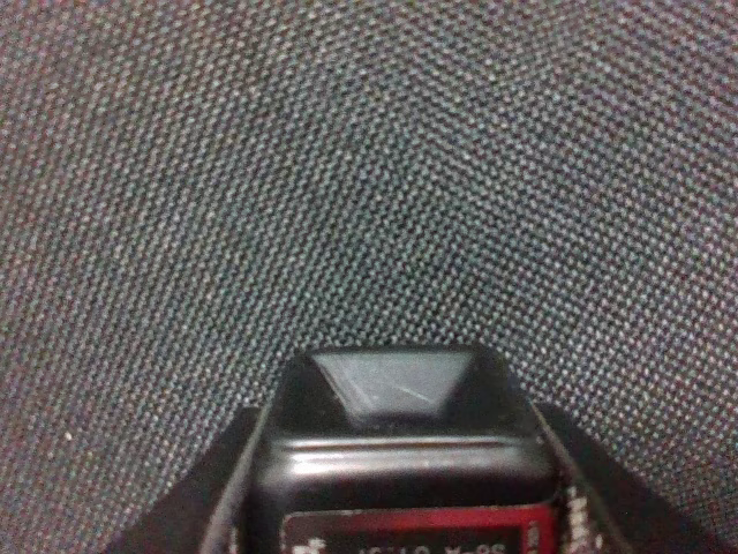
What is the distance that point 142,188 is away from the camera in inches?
4.92

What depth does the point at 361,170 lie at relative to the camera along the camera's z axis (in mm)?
122

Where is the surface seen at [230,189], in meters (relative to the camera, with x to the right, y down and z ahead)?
(-0.024, -0.016, 0.124)

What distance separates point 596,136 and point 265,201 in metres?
0.06

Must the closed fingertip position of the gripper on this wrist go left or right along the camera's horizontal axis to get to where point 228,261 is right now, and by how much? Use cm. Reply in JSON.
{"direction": "left", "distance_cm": 3.0}

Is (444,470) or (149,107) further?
(149,107)

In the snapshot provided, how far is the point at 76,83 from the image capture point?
0.12 meters

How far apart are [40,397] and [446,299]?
0.08 metres

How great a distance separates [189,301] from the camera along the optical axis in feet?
0.43

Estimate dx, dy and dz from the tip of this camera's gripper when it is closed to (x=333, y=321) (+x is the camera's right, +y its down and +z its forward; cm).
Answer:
(-1.1, -2.3, 0.9)

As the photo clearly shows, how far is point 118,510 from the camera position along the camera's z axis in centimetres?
10.8

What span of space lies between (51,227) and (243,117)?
0.136ft

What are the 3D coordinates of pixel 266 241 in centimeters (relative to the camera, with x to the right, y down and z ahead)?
(-1.8, -0.7, 12.6)

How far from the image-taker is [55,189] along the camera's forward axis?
0.13 m

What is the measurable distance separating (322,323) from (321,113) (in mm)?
38

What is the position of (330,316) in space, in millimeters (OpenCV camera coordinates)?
(-7, 6, 129)

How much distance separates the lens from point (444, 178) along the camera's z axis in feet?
0.40

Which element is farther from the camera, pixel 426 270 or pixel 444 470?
pixel 426 270

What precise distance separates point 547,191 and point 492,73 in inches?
0.87

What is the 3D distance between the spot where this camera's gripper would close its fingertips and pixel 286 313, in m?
0.03

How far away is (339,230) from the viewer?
12.5cm

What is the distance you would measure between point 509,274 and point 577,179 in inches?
0.79

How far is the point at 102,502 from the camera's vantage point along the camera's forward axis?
103mm
